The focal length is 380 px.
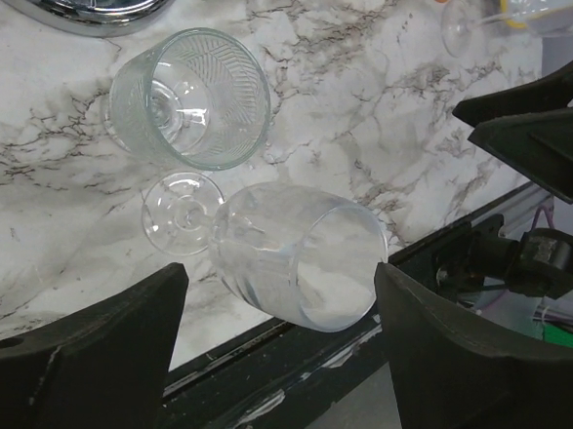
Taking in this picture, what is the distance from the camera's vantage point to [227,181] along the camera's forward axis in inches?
12.84

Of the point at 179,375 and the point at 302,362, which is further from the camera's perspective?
the point at 302,362

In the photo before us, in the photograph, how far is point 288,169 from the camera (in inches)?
14.23

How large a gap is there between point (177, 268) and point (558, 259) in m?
0.499

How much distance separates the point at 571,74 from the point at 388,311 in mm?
292

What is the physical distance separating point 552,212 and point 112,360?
896 millimetres

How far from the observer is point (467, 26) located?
501mm

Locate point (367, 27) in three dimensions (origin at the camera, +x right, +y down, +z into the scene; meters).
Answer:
(0.084, -0.194, 0.397)

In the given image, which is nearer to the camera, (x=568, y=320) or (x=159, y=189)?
(x=159, y=189)

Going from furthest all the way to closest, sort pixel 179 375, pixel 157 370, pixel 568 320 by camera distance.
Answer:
1. pixel 568 320
2. pixel 179 375
3. pixel 157 370

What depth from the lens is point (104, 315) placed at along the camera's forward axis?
93 mm

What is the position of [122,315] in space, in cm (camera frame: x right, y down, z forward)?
(-4.0, 2.5, 9.4)

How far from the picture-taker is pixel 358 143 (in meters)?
0.413

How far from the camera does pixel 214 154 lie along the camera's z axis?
0.685 feet

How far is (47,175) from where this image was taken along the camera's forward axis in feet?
0.817

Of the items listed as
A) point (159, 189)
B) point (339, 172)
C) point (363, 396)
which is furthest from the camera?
point (363, 396)

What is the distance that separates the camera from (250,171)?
33.8cm

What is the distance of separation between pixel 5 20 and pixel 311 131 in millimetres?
239

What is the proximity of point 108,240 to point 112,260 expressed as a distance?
0.015 metres

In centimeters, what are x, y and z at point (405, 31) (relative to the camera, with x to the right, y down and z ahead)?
(13.6, -20.8, 43.3)

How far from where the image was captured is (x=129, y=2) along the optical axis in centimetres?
24.6

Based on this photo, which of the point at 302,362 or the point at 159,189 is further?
the point at 302,362

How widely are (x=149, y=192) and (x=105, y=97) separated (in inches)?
2.81
